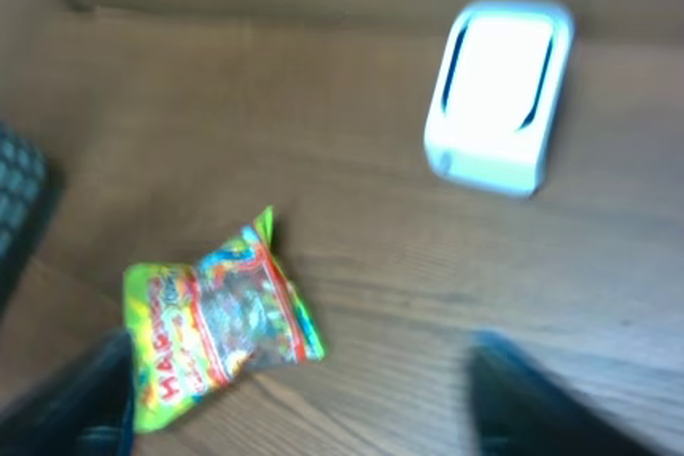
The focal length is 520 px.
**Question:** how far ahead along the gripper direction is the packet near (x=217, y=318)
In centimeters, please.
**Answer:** 28.6 centimeters.

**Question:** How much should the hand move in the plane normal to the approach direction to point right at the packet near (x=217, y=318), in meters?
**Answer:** Left: 0.074 meters, down: 0.239 meters.

